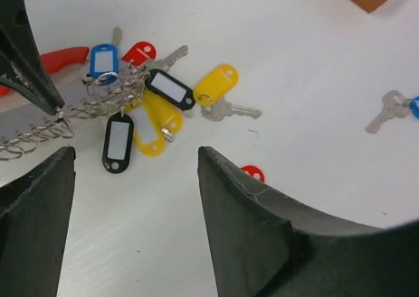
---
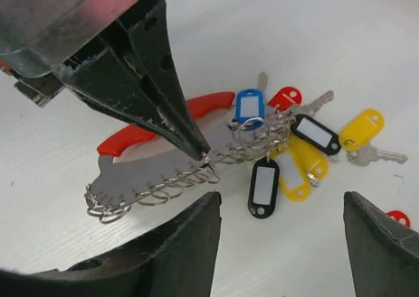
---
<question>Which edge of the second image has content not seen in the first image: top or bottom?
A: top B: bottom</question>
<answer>A: top</answer>
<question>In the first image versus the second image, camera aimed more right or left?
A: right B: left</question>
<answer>A: right</answer>
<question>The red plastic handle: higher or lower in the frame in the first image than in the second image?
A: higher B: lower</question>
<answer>A: higher</answer>
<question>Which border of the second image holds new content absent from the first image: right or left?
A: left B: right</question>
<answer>A: left</answer>
